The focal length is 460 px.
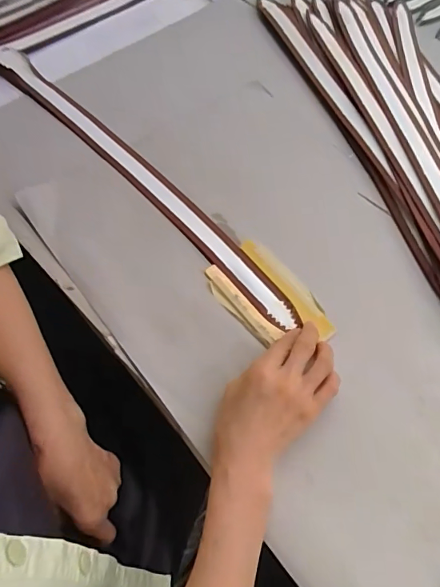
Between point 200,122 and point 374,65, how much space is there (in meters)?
0.248

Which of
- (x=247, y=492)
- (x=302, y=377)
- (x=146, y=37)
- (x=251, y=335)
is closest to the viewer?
(x=247, y=492)

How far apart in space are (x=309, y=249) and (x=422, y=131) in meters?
0.203

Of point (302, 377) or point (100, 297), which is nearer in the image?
point (302, 377)

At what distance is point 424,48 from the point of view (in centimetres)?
66.3

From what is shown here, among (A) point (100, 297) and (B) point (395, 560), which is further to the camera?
(A) point (100, 297)

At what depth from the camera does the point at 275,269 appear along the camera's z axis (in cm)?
48.6

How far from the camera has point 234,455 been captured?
35.8 cm

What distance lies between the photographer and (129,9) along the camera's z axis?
2.771 feet

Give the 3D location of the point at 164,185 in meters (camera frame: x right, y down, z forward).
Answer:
(-0.065, -0.127, 0.543)

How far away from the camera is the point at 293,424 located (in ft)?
1.246

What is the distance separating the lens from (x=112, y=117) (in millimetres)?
683

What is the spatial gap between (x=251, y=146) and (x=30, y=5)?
54.3 cm

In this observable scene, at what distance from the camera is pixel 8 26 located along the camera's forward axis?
0.795 metres

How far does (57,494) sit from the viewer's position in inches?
15.28

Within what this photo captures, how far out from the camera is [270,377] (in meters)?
0.373

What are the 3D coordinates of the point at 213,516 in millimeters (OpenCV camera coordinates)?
(-5, 166, 338)

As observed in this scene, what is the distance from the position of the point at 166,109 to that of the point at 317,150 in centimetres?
24.3

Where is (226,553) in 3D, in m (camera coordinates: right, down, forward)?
(0.004, 0.188, 0.327)

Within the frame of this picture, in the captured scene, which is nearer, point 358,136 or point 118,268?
point 118,268

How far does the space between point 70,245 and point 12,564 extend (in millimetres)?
311

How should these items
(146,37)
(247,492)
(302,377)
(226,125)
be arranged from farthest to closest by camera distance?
(146,37)
(226,125)
(302,377)
(247,492)

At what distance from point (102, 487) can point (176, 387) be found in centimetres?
11.3
